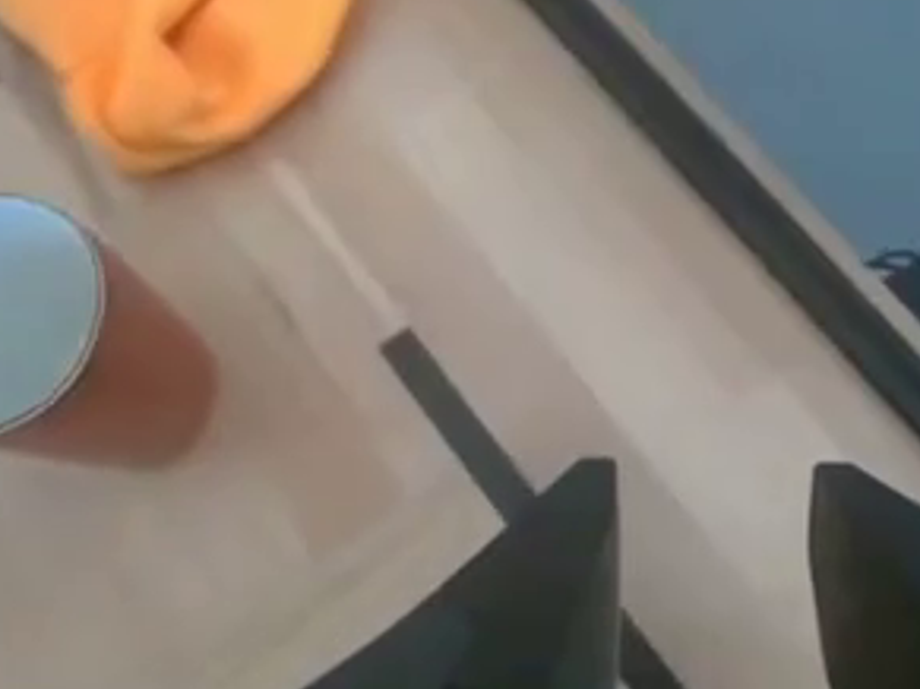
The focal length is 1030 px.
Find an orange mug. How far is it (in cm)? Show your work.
Pixel: (30, 352)
Endpoints: (15, 446), (59, 210)
Size in pixels = sqrt((59 - 15)^2 + (446 - 210)^2) = 240 px
Actual size: about 8.7 cm
Distance = focal length * actual size / size in pixels = 1030 * 8.7 / 240 = 37.3 cm
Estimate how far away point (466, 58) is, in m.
0.522
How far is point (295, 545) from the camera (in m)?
0.453
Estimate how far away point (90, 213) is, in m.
0.510
